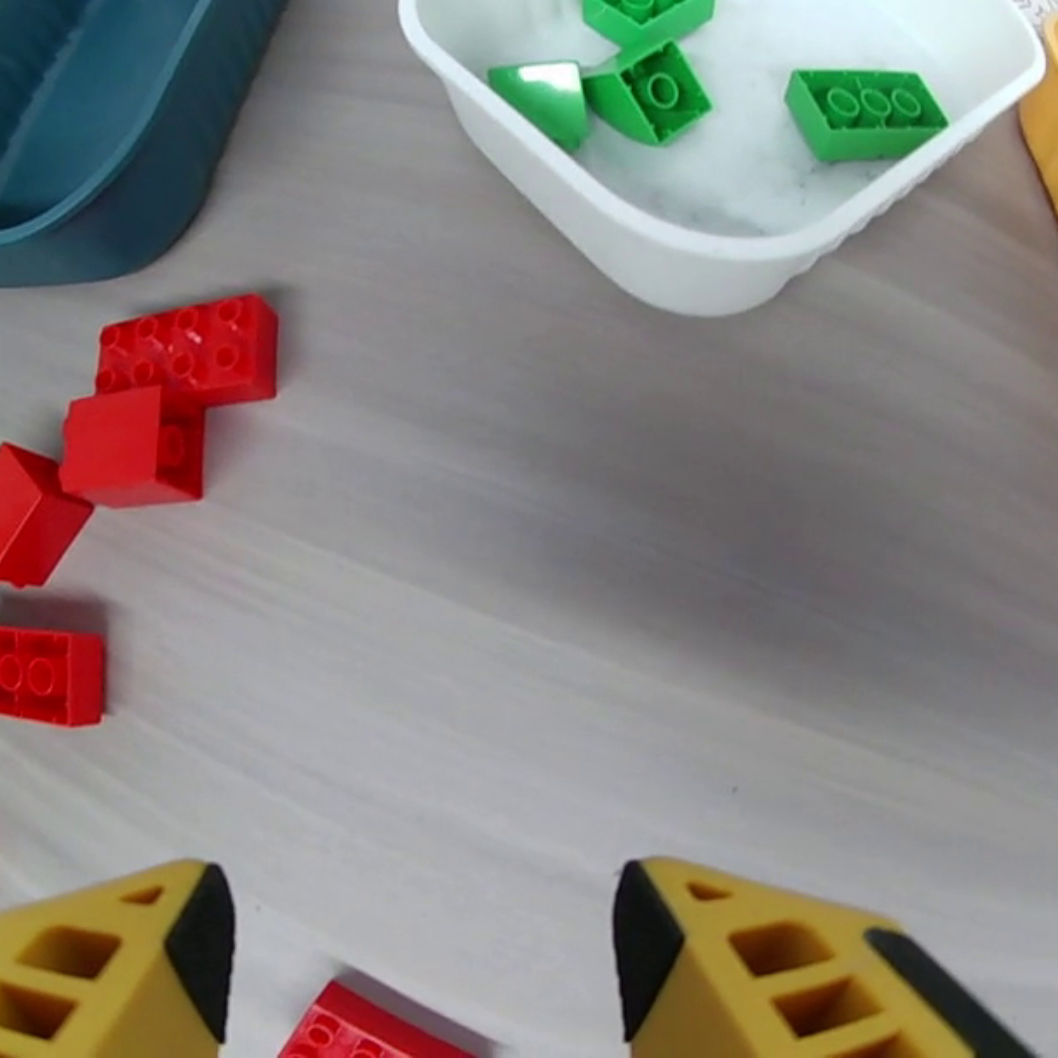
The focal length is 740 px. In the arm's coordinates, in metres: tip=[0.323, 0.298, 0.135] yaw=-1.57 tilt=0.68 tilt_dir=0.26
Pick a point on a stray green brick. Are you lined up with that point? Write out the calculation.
Stray green brick: at (858, 115)
Where the gripper would land if lowered vertically: (528, 775)
Error right in the picture ≈ 0.133 m
Error up in the picture ≈ 0.212 m
Picture right, in the arm's axes = (cos(yaw), sin(yaw)) = (cos(-1.57), sin(-1.57)) = (0.001, -1.000)
Picture up, in the arm's axes = (-sin(yaw), cos(yaw)) = (1.000, 0.001)
Move = error right · picture right + error up · picture up = 0.133 · (0.001, -1.000) + 0.212 · (1.000, 0.001) = (0.212, -0.133) m
Target = tip + move = (0.323, 0.298) + (0.212, -0.133) = (0.535, 0.165) m
Distance to move = √(0.212² + (-0.133)²) = 0.250 m
Lined up (within 0.02 m)? 0.250 ≥ 0.02, so no
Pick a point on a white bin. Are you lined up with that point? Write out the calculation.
White bin: at (646, 218)
Where the gripper would land if lowered vertically: (528, 775)
Error right in the picture ≈ 0.038 m
Error up in the picture ≈ 0.133 m
Picture right, in the arm's axes = (cos(yaw), sin(yaw)) = (cos(-1.57), sin(-1.57)) = (0.001, -1.000)
Picture up, in the arm's axes = (-sin(yaw), cos(yaw)) = (1.000, 0.001)
Move = error right · picture right + error up · picture up = 0.038 · (0.001, -1.000) + 0.133 · (1.000, 0.001) = (0.133, -0.038) m
Target = tip + move = (0.323, 0.298) + (0.133, -0.038) = (0.456, 0.260) m
Distance to move = √(0.133² + (-0.038)²) = 0.138 m
Lined up (within 0.02 m)? 0.138 ≥ 0.02, so no
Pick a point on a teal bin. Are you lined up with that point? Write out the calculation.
Teal bin: at (60, 155)
Where the gripper would land if lowered vertically: (528, 775)
Error right in the picture ≈ -0.206 m
Error up in the picture ≈ 0.261 m
Picture right, in the arm's axes = (cos(yaw), sin(yaw)) = (cos(-1.57), sin(-1.57)) = (0.001, -1.000)
Picture up, in the arm's axes = (-sin(yaw), cos(yaw)) = (1.000, 0.001)
Move = error right · picture right + error up · picture up = -0.206 · (0.001, -1.000) + 0.261 · (1.000, 0.001) = (0.261, 0.206) m
Target = tip + move = (0.323, 0.298) + (0.261, 0.206) = (0.584, 0.504) m
Distance to move = √(0.261² + 0.206²) = 0.333 m
Lined up (within 0.02 m)? 0.333 ≥ 0.02, so no
